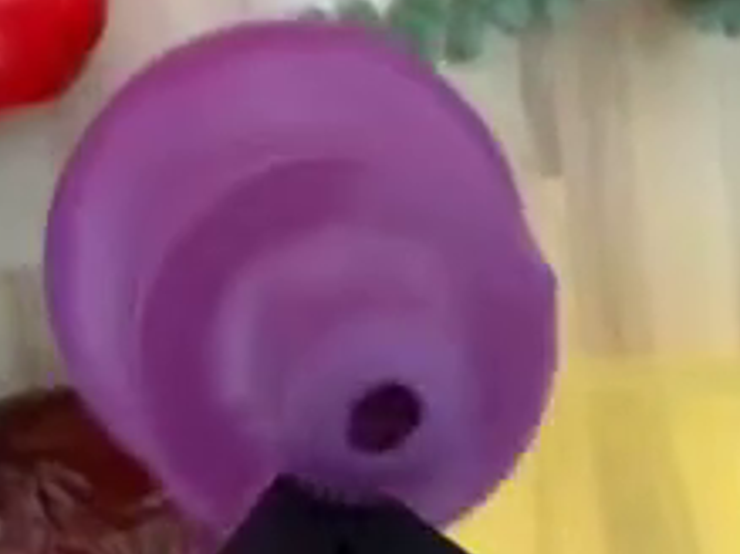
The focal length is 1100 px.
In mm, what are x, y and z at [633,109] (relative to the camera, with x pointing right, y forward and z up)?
(68, 305, 44)

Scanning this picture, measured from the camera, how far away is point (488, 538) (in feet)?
1.023

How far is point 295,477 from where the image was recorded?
102mm

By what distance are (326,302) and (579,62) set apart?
0.702 ft

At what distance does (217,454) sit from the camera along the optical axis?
0.109 meters

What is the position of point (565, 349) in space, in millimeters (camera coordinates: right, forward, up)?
(52, 308, -20)

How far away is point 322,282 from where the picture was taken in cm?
10.6

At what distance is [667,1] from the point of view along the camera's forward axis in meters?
0.303

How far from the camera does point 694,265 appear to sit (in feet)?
1.024

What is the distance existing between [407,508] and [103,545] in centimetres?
14.7

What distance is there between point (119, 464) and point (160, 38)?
11.2 cm

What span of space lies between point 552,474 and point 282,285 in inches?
8.67

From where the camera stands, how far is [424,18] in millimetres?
286

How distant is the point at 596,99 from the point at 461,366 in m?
0.214

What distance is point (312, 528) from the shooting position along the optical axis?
91 millimetres

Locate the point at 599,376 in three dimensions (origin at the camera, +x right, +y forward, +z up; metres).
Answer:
(0.061, 0.311, -0.028)

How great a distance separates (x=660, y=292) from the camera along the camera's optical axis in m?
0.311
